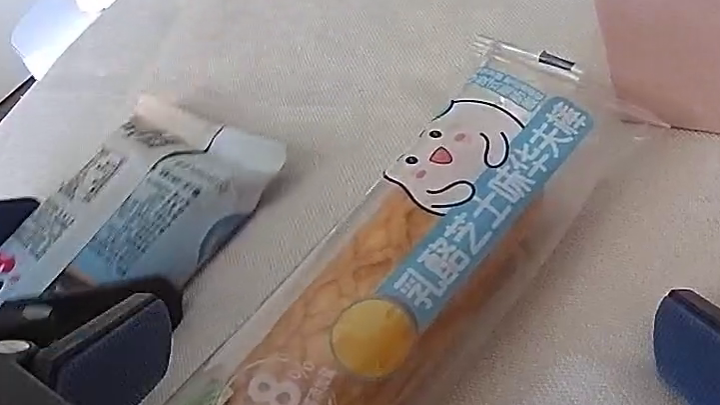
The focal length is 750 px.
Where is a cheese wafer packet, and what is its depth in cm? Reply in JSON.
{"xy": [390, 305], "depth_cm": 14.5}
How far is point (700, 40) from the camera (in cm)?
16.5
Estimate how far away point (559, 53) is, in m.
0.23
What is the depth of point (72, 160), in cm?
28.5
